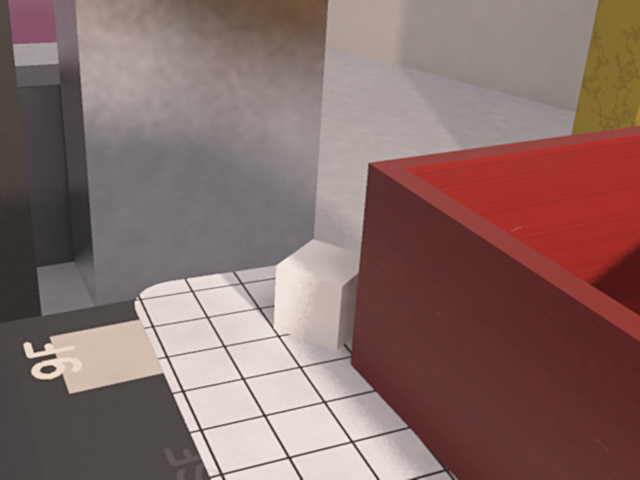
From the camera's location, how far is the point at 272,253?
2.14m

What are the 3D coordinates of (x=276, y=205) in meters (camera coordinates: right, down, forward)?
(-0.111, -0.088, 2.079)

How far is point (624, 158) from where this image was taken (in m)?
0.29

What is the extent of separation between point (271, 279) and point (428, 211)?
0.402 ft

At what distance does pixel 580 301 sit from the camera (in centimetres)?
18.0

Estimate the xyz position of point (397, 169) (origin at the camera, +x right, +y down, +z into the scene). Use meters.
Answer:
(0.024, -0.021, 0.247)

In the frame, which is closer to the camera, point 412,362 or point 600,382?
point 600,382

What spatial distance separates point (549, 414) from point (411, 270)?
6.2cm

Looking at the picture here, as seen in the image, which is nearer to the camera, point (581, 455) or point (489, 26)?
point (581, 455)

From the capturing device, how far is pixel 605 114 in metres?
2.09

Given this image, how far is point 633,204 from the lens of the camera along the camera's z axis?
1.011ft

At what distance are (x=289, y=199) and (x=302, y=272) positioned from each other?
1.81m

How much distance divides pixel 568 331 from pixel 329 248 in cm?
13.3

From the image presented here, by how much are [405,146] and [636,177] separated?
9.693ft

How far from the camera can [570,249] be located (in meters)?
0.30

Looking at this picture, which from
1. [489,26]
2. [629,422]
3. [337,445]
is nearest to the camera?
[629,422]

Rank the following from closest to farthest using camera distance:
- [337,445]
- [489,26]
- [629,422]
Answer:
[629,422] → [337,445] → [489,26]

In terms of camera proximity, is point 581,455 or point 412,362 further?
point 412,362

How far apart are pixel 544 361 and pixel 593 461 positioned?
0.081 ft

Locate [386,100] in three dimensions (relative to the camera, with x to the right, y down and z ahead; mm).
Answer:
(310, -650, 3798)

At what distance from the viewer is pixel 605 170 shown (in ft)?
0.96

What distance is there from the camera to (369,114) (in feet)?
11.76

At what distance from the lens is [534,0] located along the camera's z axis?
378.6cm
